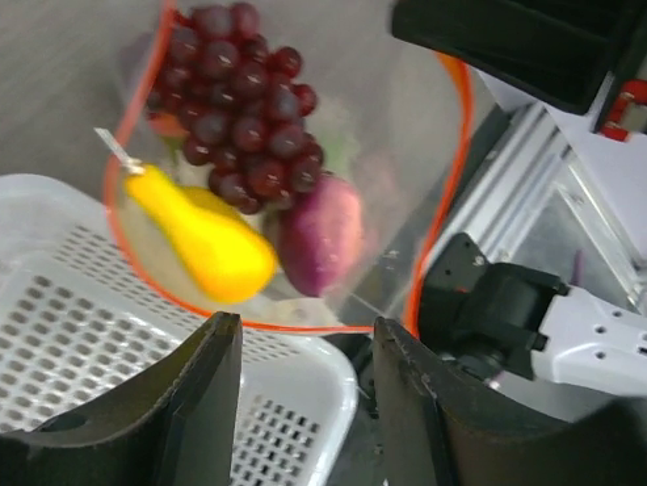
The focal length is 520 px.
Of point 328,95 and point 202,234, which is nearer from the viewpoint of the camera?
point 202,234

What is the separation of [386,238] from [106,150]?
26.3 cm

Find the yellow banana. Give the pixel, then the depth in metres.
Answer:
[202,235], 0.196 metres

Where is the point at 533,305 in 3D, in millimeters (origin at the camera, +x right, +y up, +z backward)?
(161, -48, -394)

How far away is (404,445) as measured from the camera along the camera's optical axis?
0.297 ft

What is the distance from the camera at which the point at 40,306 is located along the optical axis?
0.349m

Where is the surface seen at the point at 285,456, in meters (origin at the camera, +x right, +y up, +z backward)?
(-0.027, -0.149, -0.353)

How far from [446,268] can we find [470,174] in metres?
0.119

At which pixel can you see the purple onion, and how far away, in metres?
(323,234), 0.312 metres

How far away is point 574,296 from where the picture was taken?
1.260 feet

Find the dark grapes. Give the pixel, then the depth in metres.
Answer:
(234,96), 0.301 metres

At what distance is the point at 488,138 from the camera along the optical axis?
23.62 inches

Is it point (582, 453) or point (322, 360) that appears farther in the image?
point (322, 360)

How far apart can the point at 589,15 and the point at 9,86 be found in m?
0.361

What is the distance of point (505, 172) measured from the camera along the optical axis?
0.596 metres

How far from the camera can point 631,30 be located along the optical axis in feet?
0.480

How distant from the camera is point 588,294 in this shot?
1.252 ft

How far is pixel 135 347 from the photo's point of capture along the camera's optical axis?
0.381 metres

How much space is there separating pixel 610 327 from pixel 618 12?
26.8 cm

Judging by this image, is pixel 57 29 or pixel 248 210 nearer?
pixel 248 210

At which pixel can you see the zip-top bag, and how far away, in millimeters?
[415, 142], 533 millimeters
